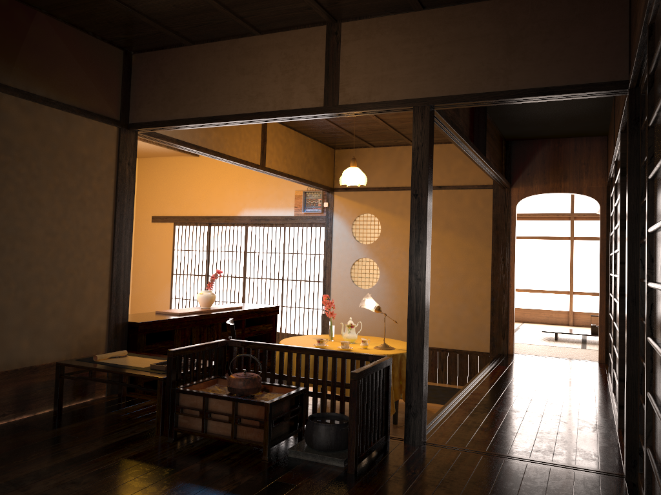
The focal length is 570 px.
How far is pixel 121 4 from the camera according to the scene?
354 cm

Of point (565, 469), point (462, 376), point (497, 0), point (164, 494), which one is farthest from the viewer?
point (462, 376)

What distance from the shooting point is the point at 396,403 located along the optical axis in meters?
5.28

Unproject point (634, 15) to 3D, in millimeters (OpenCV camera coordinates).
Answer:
(1474, -1049, 2777)

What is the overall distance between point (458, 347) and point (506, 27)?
4.67m

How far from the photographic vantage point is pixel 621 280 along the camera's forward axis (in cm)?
386

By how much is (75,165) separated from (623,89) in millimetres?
3447

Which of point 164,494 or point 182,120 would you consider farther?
point 182,120

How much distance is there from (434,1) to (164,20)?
1.76 m

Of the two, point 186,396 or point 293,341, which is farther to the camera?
point 293,341

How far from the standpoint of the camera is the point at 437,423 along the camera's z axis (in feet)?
12.6

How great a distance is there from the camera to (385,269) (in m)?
7.55

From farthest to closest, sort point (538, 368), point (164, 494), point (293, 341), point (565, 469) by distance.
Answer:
point (538, 368)
point (293, 341)
point (565, 469)
point (164, 494)

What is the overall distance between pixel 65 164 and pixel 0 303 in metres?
1.01

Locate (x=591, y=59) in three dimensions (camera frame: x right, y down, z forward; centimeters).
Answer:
(140, -92, 307)

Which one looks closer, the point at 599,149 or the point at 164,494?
the point at 164,494

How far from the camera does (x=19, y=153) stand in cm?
356

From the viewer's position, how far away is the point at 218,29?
12.8 ft

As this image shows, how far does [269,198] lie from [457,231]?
2783mm

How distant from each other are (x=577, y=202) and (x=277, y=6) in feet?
42.0

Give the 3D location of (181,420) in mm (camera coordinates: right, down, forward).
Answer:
(-843, 1076, 3244)

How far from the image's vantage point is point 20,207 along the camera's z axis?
11.7 ft

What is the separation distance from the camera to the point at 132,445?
3.15m
